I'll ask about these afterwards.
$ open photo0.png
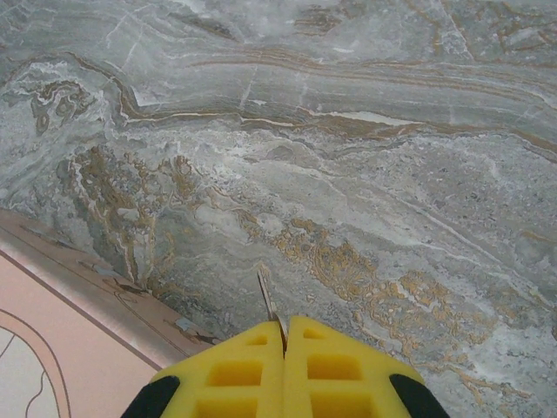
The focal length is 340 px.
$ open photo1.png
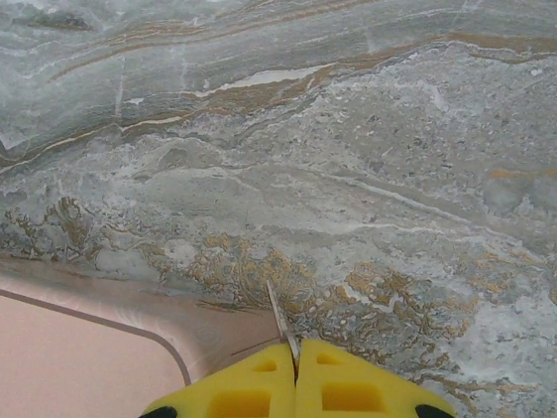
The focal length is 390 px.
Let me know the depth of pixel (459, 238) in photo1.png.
150 mm
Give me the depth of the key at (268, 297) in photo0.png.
188 mm
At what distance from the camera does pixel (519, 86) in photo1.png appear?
155 mm
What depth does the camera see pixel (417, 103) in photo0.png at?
218 mm
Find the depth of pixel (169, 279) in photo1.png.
185 mm
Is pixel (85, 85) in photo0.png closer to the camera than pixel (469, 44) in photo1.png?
nope
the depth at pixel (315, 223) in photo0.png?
201 mm
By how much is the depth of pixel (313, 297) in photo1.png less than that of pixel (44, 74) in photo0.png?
109 mm
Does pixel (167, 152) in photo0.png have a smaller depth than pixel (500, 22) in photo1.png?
nope
